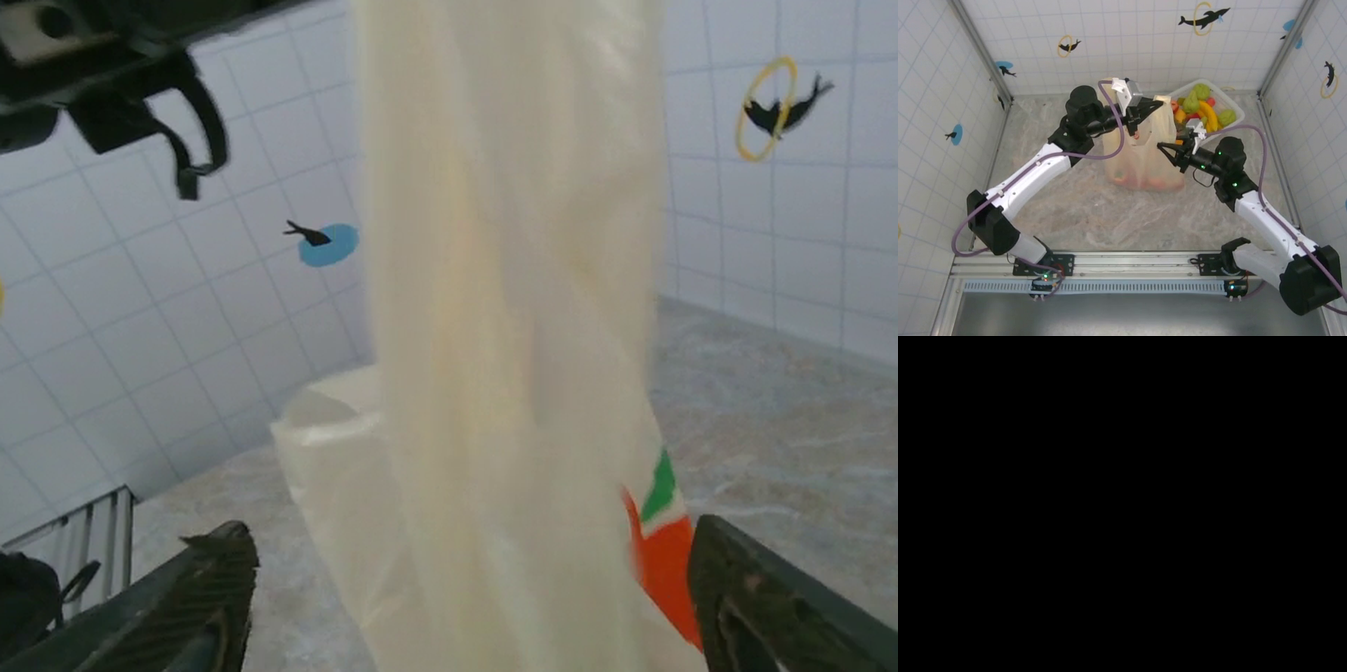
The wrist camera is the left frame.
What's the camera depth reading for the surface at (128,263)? 673 mm
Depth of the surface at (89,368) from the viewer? 685 mm
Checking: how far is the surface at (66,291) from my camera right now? 653 mm
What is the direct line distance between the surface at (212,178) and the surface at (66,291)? 206 mm
